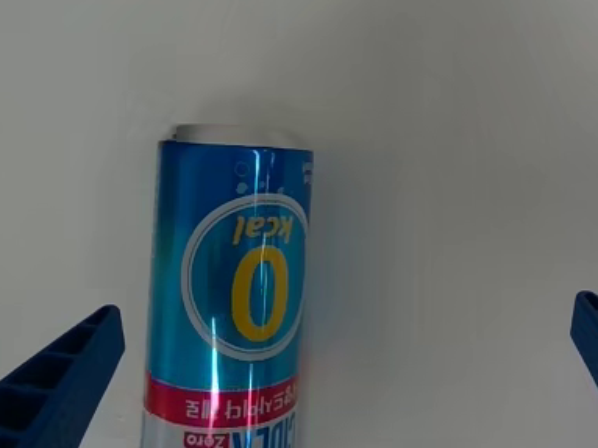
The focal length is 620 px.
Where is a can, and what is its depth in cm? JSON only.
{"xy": [227, 342], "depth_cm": 18.7}
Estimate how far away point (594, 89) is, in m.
0.209
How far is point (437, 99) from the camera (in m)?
0.222
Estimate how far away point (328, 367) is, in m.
0.230
